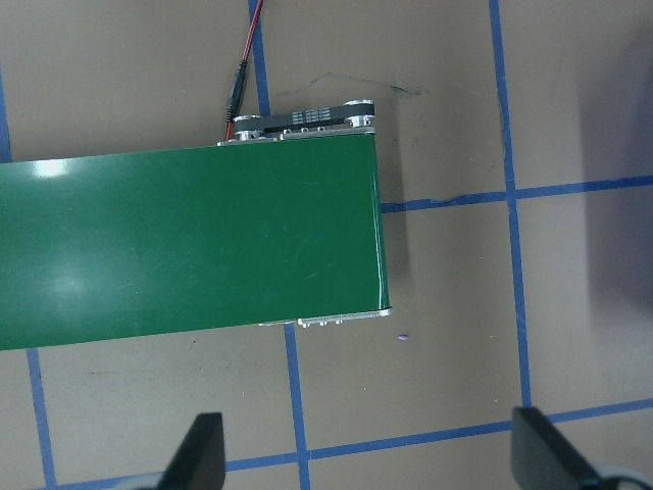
Question: Is the surface at 463,443 nearer than 80 cm to the camera or not? Return a boolean.
Answer: True

Question: Straight-line distance, the surface at 368,157 to the surface at 463,443?
Answer: 31.3 cm.

Question: What is the distance between the camera and the surface at 368,157?
Answer: 39.4 cm.

Question: The surface at 328,193 and the surface at 547,91: how much farther off is the second one?
Answer: 8.3 cm.

Question: What's the additional depth of the surface at 435,383 compared with the surface at 136,280?
Answer: 9.9 cm.

Question: How far into the scene is the surface at 9,344, counting from the camera?
Answer: 37.5 cm.

